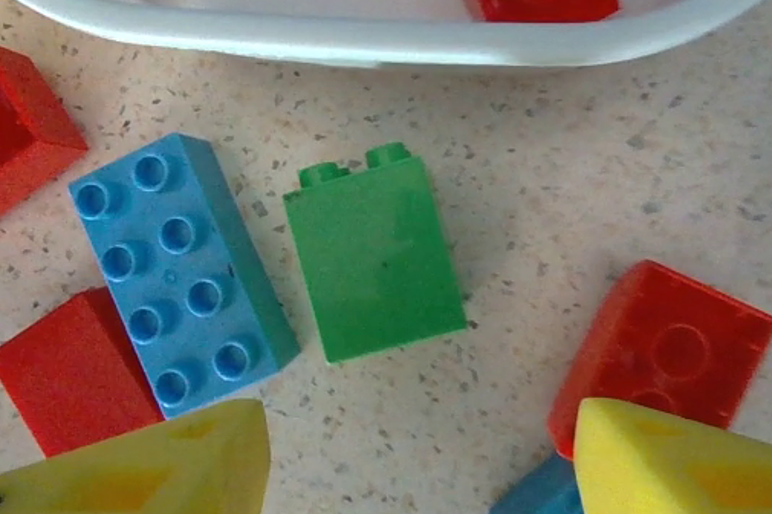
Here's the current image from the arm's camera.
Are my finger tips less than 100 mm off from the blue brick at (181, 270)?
yes
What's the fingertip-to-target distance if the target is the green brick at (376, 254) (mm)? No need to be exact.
about 44 mm
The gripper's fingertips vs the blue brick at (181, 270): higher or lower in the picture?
lower
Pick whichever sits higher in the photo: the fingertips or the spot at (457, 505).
the fingertips
